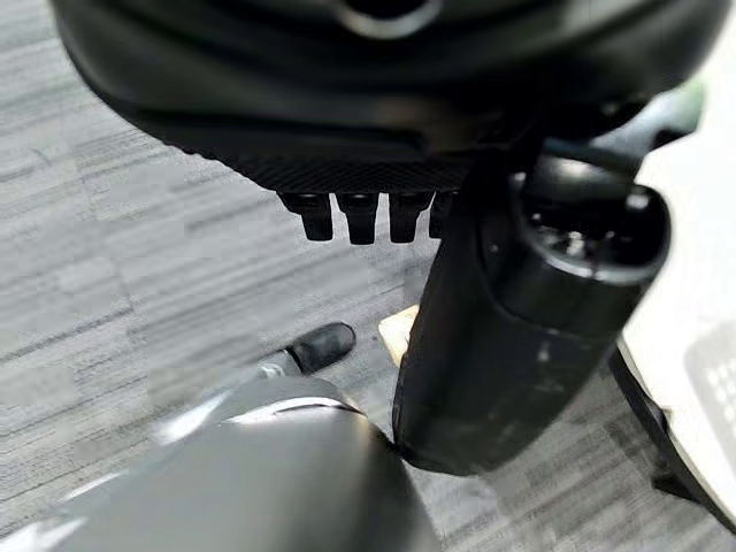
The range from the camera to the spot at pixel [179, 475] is four inches.
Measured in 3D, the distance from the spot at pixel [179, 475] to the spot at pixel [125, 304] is twenty-four inches.
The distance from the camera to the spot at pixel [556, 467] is twenty-five inches.
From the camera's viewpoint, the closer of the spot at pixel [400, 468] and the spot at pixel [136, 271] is the spot at pixel [400, 468].
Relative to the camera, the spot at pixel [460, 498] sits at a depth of twenty-three inches.
